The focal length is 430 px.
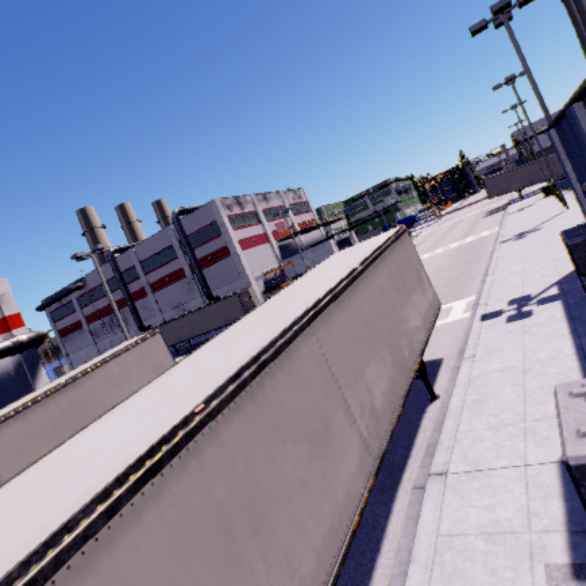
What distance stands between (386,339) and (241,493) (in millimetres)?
5282

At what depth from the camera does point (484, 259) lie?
2612 centimetres

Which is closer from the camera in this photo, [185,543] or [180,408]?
[185,543]

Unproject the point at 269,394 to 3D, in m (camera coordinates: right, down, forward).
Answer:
(-0.30, 1.27, 5.67)

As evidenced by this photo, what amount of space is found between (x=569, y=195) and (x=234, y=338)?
1590 inches

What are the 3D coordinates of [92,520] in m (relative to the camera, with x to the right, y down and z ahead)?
(-1.54, 1.73, 3.52)

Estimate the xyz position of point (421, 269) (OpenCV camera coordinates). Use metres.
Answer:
(3.97, -0.78, 13.27)

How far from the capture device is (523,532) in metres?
5.95

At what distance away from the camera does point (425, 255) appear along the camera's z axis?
1596 inches

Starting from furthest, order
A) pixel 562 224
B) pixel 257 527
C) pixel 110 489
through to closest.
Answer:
pixel 562 224
pixel 257 527
pixel 110 489

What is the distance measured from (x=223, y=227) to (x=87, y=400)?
37317 millimetres

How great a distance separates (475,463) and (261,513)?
4307 mm

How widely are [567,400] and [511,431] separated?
1.92m

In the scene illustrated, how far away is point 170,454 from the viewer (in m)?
4.24

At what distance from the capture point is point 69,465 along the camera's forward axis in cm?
492

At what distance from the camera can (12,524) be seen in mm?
3962

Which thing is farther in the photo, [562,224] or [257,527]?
[562,224]

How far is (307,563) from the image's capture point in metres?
5.31

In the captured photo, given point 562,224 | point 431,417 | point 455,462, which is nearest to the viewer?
point 455,462

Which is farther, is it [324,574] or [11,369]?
[11,369]

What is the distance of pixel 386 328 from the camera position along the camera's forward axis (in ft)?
31.1

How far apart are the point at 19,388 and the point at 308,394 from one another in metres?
28.1

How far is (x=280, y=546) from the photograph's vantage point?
5.05 meters
